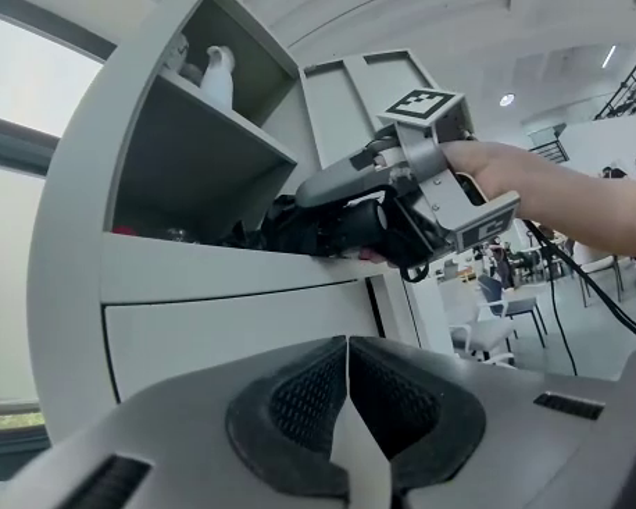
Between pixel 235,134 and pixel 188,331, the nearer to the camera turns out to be pixel 188,331.
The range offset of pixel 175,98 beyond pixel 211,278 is 7 centimetres.
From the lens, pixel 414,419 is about 6 centimetres away.
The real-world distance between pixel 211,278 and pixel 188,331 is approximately 3 centimetres.
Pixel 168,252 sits 9 centimetres from the camera.
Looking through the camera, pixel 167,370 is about 7 centimetres away.
